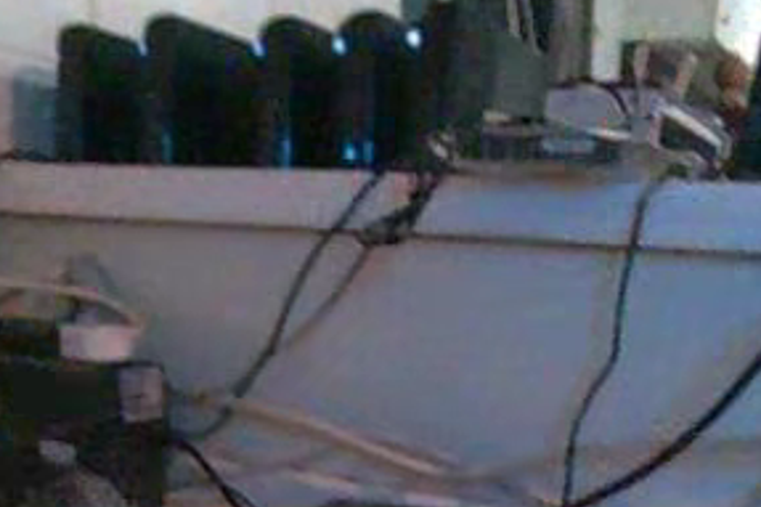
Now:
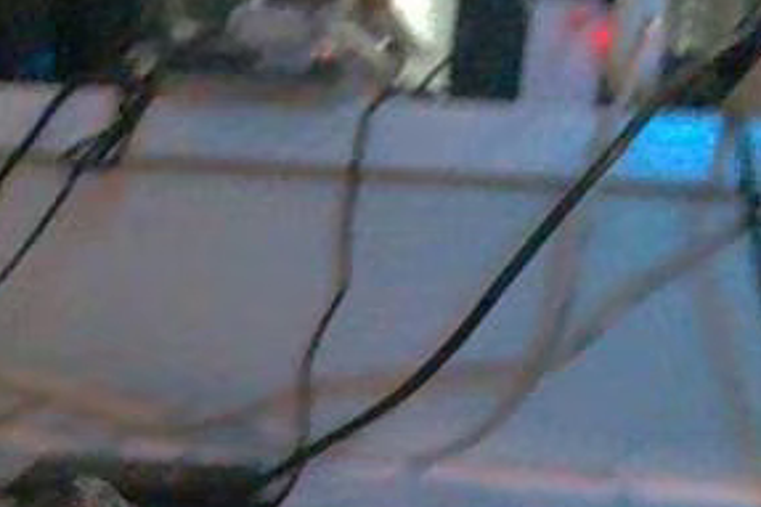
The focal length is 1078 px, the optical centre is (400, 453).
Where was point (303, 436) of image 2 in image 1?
[565, 496]
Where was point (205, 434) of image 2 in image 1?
[478, 489]
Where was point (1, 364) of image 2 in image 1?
[308, 414]
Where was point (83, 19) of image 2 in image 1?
[403, 112]
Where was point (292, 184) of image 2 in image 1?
[572, 259]
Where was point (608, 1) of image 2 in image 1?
out of view
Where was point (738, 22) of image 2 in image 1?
out of view
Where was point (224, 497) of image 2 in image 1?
out of view
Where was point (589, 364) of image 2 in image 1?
out of view
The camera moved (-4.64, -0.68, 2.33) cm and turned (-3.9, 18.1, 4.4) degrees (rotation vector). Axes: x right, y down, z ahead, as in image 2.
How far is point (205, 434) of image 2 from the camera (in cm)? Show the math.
Same point in image 1: (478, 489)
Lens distortion: small
With the camera's turn undone = (478, 489) rotated by (3.9, -18.1, -4.4) degrees = (132, 422)
Shift in x = 132 − 205 = -73 px
Pixels from centre = 132 − 400 = -268 px
Depth = (focal length × move right − pixels from centre × move ahead) ÷ shift = (1078 × (-4.64) − (-268) × 2.33) ÷ (-73) = (-5001.92 − (-624.44)) ÷ (-73) = -4377.48 ÷ (-73) = 60.0 cm
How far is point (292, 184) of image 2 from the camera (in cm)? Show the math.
Same point in image 1: (572, 259)
Lens distortion: small
With the camera's turn undone = (572, 259) rotated by (3.9, -18.1, -4.4) degrees = (210, 182)
Shift in x = 210 − 292 = -82 px
Pixels from centre = 210 − 400 = -190 px
Depth = (focal length × move right − pixels from centre × move ahead) ÷ shift = (1078 × (-4.64) − (-190) × 2.33) ÷ (-82) = (-5001.92 − (-442.7)) ÷ (-82) = -4559.22 ÷ (-82) = 55.6 cm
